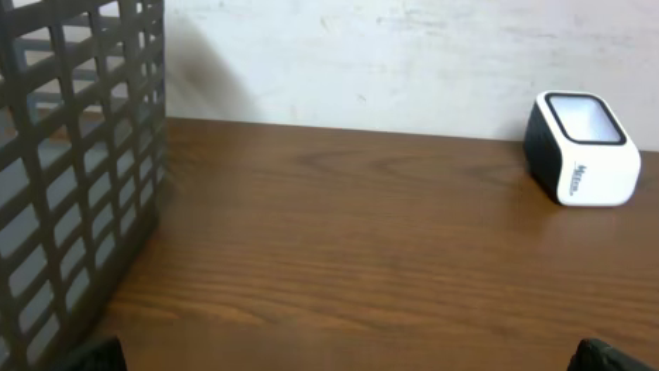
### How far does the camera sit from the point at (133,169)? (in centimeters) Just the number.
32.3

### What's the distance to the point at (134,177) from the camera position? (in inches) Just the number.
13.0

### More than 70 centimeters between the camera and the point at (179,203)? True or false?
False

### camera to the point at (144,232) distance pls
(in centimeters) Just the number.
37.7

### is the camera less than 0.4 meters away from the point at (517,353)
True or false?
True

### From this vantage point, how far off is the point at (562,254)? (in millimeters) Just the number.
401

